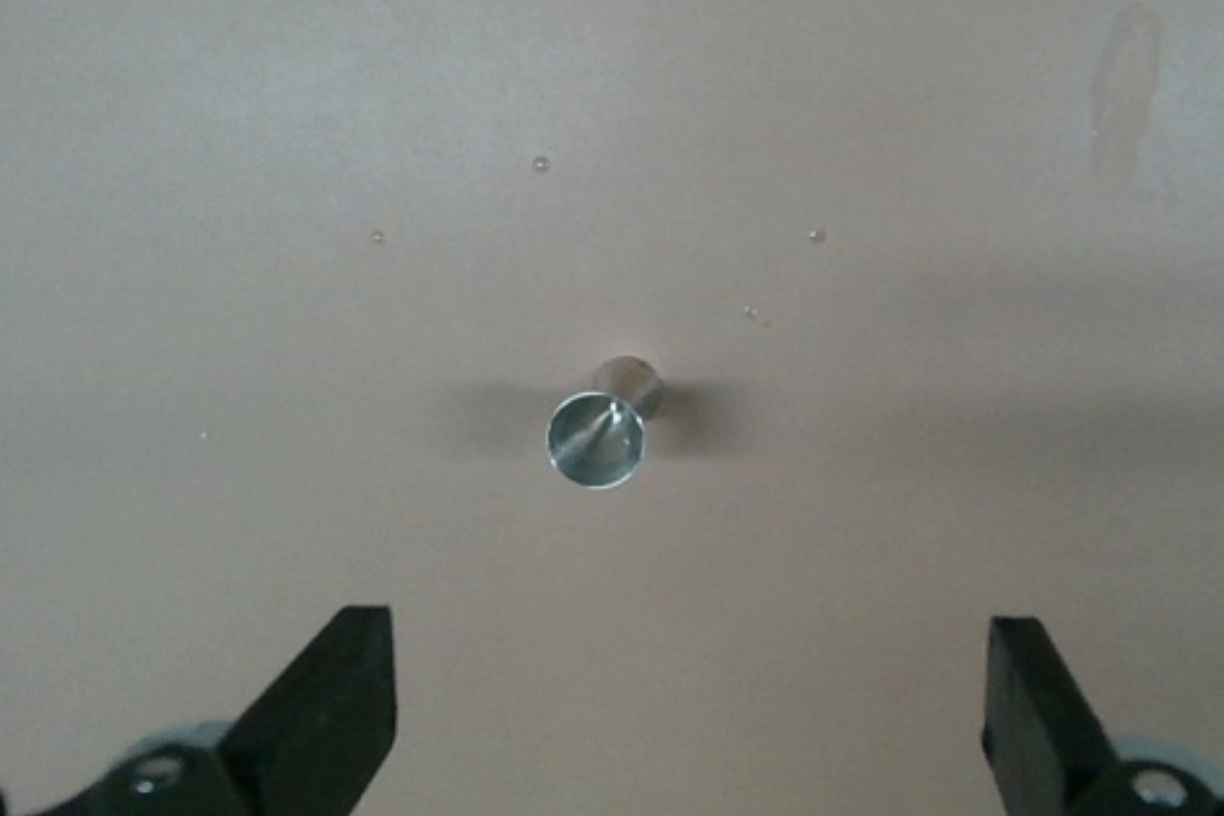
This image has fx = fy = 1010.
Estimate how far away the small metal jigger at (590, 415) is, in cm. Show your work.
Physical span ≈ 4.5 cm
Endpoints: (558, 405), (645, 434)
Apparent span = sqrt((645 - 558)^2 + (434 - 405)^2) = 92 px
Depth = focal length * physical span / apparent span = 1010 * 4.5 / 92 = 49.4 cm
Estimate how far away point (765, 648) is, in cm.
61.9
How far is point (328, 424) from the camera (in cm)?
60.3
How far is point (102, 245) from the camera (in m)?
0.591
